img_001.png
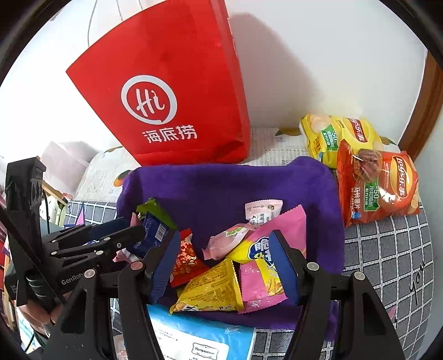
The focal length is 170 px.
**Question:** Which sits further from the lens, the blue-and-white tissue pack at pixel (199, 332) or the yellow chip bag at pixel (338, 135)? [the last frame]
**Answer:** yellow chip bag

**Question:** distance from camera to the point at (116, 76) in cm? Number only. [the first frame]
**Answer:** 14.5

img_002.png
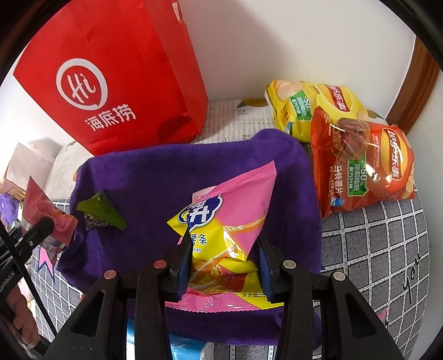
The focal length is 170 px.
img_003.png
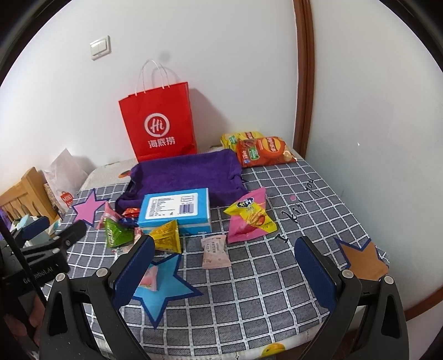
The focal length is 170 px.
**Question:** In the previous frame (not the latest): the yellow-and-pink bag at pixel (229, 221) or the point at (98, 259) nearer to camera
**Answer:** yellow-and-pink bag at pixel (229, 221)

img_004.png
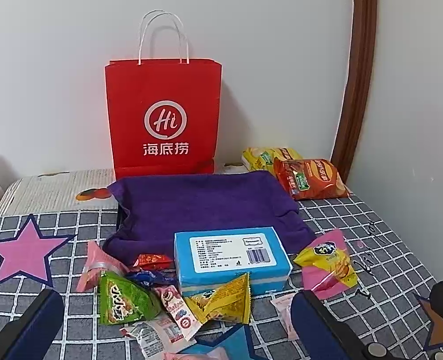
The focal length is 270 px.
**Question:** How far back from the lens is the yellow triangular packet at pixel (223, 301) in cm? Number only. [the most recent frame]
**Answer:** 29.6

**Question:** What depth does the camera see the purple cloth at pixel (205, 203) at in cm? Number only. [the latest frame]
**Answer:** 55.3

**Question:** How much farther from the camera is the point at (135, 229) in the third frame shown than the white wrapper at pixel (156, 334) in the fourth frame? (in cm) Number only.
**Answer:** 7.7

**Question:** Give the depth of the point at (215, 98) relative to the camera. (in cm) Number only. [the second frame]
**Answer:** 28.1

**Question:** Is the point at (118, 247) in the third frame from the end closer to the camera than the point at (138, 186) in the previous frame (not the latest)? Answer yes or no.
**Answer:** Yes.

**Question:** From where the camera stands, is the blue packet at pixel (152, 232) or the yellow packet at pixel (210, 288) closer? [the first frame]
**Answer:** yellow packet

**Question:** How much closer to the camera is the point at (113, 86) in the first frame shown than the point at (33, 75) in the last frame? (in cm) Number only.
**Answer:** 32.6

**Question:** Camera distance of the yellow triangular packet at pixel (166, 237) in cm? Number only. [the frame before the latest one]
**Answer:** 30.6

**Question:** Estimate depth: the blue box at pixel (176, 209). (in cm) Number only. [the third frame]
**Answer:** 34.3

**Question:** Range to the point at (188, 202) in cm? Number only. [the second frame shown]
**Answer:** 19.9

